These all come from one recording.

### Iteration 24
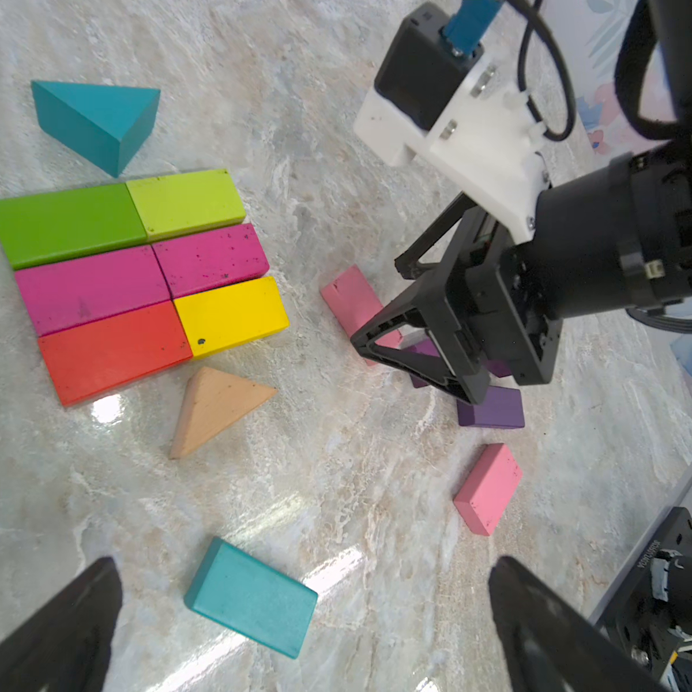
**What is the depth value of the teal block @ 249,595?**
18.6 centimetres


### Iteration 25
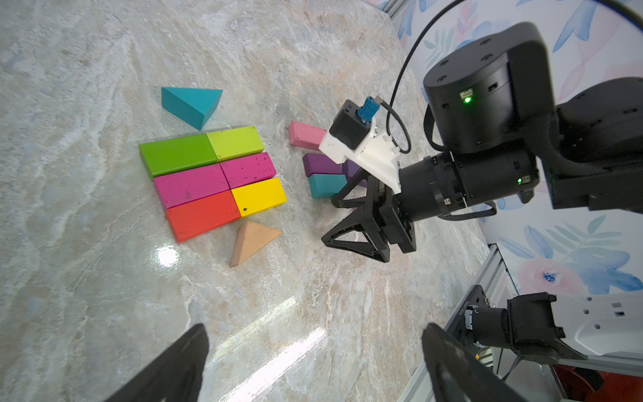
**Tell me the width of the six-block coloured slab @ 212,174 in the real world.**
2.9 centimetres

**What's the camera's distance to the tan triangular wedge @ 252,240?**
22.1 centimetres

